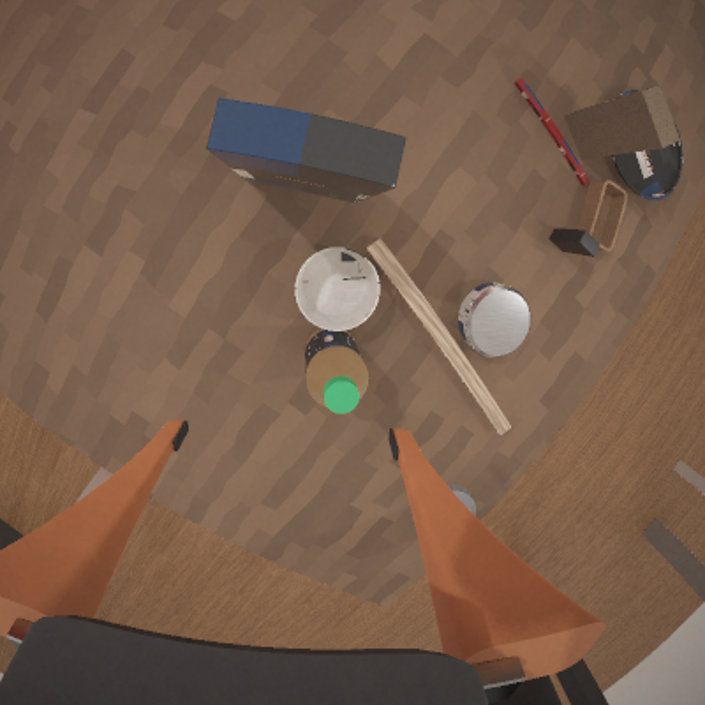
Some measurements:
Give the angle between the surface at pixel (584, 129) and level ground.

~90°

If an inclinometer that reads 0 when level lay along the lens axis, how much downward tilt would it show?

~71°

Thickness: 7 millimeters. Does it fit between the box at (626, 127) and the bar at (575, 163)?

yes

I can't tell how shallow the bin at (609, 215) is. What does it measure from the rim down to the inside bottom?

~27 millimeters

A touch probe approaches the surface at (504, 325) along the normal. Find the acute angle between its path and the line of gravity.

~0°

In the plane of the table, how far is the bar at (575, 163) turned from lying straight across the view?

~51°

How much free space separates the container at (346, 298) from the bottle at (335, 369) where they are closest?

~7 millimeters

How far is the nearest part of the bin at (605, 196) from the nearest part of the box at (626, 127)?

~32 millimeters

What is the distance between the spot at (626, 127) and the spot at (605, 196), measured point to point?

~132 millimeters

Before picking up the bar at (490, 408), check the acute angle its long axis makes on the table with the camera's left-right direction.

~53°

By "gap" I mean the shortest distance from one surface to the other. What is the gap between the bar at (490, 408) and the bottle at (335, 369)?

~72 millimeters

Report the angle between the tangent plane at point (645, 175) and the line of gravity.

~90°

